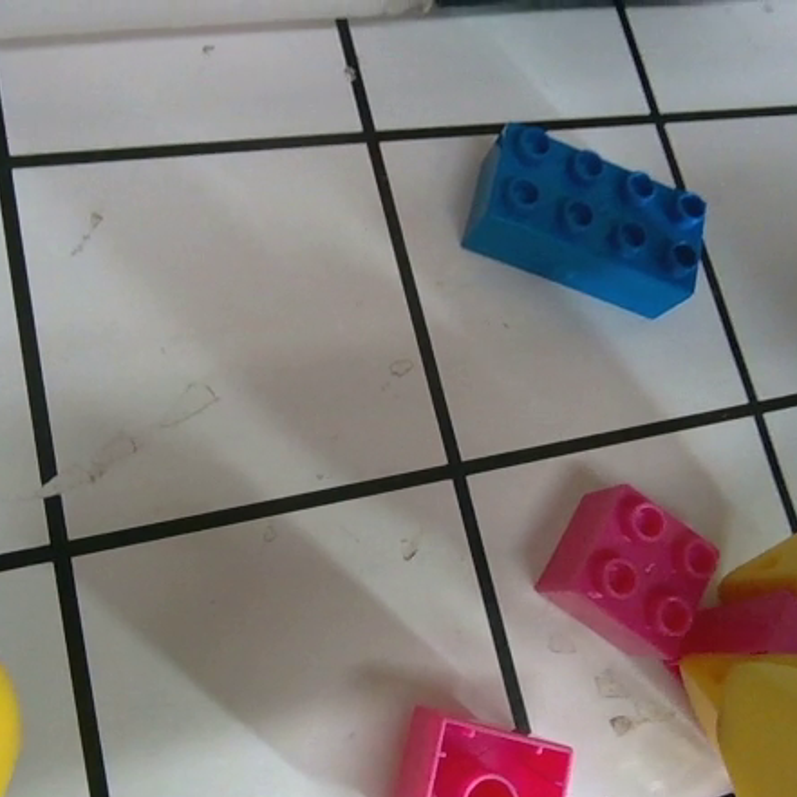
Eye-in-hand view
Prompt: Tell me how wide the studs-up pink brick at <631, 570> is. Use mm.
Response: Around 35 mm across.

